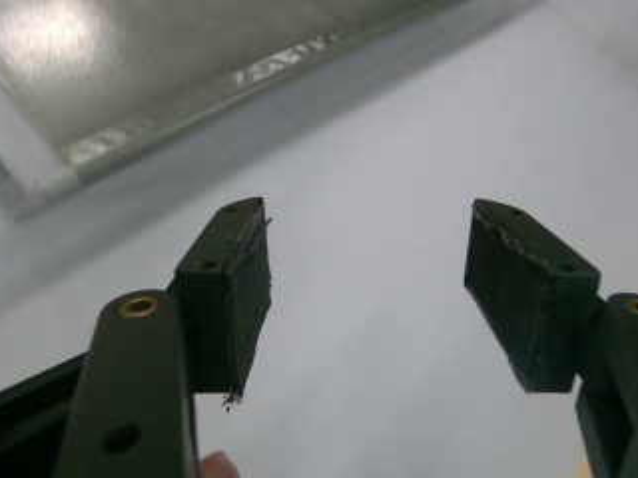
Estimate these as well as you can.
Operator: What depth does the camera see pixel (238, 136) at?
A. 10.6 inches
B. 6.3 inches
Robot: A
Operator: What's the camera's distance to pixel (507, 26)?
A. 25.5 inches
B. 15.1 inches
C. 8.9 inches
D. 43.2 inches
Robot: B
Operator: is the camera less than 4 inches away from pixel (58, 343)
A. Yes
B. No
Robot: B
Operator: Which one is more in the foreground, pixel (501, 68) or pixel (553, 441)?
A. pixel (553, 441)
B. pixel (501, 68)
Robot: A
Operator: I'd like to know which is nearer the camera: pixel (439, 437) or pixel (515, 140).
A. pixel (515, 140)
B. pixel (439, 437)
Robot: B
